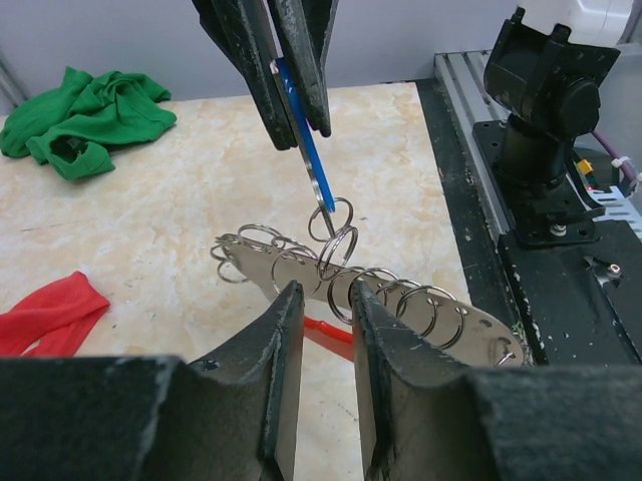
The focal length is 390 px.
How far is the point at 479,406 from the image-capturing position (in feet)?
0.10

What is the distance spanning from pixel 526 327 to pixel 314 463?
0.628ft

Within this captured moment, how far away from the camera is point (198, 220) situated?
419mm

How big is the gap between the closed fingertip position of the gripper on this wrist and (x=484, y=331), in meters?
0.06

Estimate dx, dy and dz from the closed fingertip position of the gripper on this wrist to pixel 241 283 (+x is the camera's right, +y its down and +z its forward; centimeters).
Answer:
(-7.8, 1.9, 20.7)

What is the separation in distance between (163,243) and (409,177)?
27.1cm

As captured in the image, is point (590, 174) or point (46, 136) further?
point (46, 136)

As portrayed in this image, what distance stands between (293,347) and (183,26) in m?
0.65

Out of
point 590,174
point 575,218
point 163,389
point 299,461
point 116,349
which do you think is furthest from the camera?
point 590,174

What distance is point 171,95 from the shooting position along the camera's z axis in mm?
620

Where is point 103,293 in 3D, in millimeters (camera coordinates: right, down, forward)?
(-208, 49, 364)

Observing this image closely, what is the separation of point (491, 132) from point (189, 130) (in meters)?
0.40

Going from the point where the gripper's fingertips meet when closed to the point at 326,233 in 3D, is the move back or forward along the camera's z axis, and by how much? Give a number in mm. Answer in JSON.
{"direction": "forward", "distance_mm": 238}

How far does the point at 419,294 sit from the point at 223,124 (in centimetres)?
47.3

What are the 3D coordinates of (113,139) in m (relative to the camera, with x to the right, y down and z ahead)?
(-0.282, -0.135, 0.516)

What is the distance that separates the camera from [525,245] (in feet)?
1.12

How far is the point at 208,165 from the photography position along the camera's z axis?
0.48m

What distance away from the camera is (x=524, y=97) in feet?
1.02

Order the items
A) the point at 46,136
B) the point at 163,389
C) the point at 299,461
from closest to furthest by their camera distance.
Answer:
the point at 163,389 < the point at 299,461 < the point at 46,136

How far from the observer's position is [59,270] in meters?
0.39

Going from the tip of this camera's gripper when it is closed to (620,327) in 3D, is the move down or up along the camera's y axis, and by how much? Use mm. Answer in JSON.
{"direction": "down", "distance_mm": 45}

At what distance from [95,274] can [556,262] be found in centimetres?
42.6

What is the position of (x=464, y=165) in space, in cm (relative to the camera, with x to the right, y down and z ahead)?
(16.4, -8.9, 46.2)

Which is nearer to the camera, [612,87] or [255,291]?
[255,291]

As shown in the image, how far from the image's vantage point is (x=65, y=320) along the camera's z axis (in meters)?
0.32

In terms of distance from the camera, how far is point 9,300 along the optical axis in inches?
14.55
